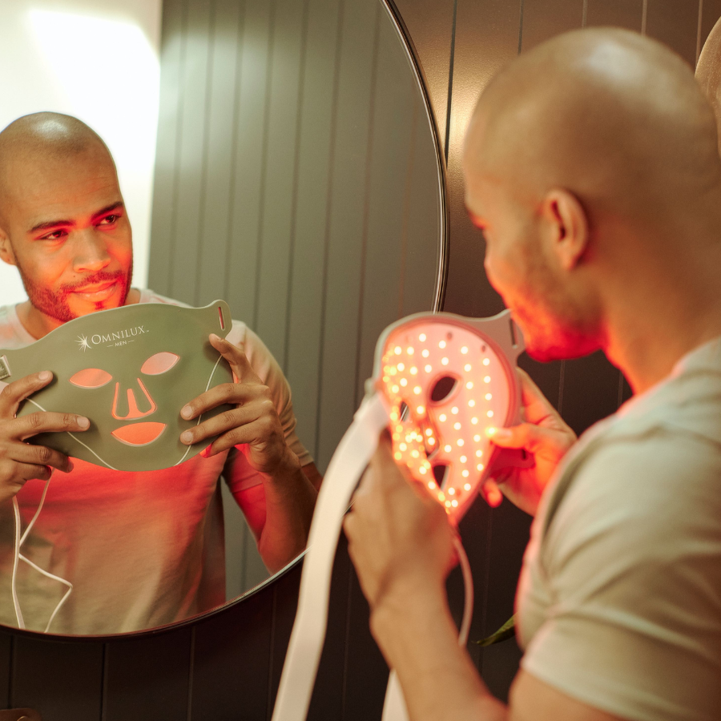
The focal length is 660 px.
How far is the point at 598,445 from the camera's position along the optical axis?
1.39 ft

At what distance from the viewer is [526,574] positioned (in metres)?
0.47

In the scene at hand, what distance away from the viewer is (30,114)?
30.8 inches

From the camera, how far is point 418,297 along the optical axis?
0.97 m

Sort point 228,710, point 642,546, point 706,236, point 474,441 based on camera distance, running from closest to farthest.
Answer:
point 642,546 → point 706,236 → point 474,441 → point 228,710

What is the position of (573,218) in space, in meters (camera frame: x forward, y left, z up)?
(0.45, -0.14, 0.10)

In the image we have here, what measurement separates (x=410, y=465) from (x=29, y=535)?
52 cm

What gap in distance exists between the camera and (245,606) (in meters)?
0.99

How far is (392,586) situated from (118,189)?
594 millimetres

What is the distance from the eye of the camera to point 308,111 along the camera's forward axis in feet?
3.04

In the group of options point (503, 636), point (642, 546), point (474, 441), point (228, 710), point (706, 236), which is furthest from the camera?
point (228, 710)

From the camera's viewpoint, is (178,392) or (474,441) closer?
(474,441)

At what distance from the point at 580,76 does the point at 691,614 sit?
0.34 m

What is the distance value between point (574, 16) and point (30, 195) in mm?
860

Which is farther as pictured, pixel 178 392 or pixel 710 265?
pixel 178 392

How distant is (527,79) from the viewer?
0.46 metres

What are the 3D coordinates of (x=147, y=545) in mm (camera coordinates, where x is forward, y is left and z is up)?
(862, 277, -242)

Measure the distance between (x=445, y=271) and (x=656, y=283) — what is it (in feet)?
1.70

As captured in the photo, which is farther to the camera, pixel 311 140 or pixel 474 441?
pixel 311 140

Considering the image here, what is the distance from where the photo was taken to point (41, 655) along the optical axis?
928 mm

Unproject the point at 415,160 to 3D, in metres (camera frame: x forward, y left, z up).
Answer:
(0.96, -0.08, 0.29)

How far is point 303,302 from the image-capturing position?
3.07ft

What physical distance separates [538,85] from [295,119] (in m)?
0.54
